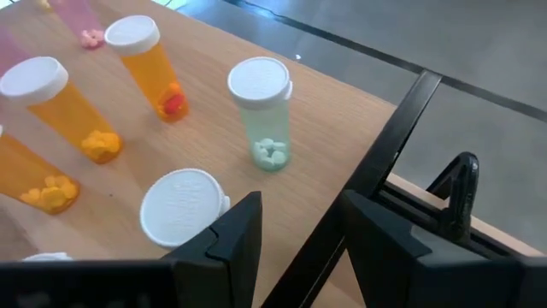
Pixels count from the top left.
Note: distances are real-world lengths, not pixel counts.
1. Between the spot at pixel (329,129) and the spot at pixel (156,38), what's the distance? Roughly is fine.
It's about 11 cm.
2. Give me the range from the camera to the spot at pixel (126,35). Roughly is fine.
It's 14 cm away.
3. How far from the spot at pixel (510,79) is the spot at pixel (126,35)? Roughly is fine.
I'd say 197 cm.
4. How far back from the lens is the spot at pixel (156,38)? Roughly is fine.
14 cm from the camera.
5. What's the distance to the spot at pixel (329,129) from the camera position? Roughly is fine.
Roughly 18 cm.
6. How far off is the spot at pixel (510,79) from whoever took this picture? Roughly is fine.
The spot at pixel (510,79) sits about 152 cm away.
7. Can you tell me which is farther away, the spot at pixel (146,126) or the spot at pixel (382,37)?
The spot at pixel (382,37).
